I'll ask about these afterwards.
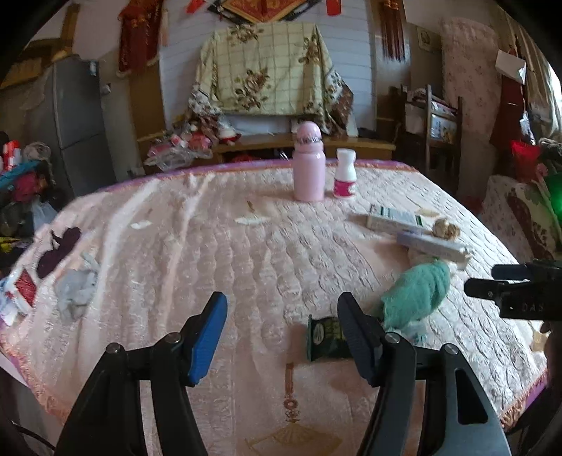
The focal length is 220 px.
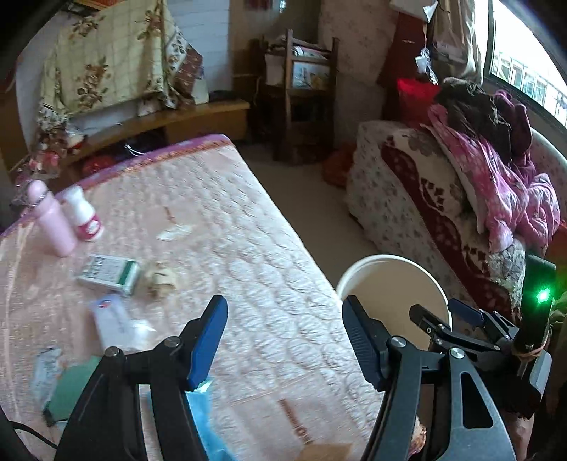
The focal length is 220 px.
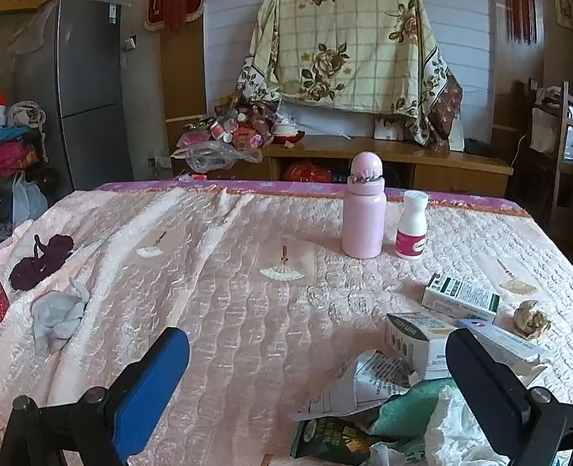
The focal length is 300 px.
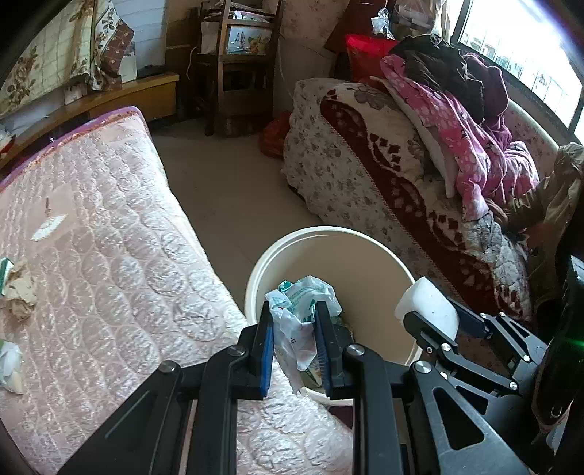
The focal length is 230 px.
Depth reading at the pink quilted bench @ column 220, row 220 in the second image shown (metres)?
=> 0.360 m
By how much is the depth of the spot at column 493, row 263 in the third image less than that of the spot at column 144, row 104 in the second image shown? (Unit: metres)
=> 0.610 m
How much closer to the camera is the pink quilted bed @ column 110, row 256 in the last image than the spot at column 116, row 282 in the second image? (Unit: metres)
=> 0.067 m
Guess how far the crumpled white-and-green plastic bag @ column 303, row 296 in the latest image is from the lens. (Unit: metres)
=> 0.119 m
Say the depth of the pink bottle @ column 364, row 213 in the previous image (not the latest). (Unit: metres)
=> 0.447 m
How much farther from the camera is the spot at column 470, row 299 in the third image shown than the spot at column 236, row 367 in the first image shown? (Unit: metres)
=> 0.146 m
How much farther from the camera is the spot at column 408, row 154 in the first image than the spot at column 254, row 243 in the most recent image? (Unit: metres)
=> 0.584 m
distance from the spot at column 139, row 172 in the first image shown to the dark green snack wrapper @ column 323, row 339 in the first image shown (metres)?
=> 2.161 m
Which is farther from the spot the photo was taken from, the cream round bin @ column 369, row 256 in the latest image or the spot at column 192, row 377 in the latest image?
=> The cream round bin @ column 369, row 256 in the latest image
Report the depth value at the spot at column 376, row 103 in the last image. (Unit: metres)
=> 0.481 m
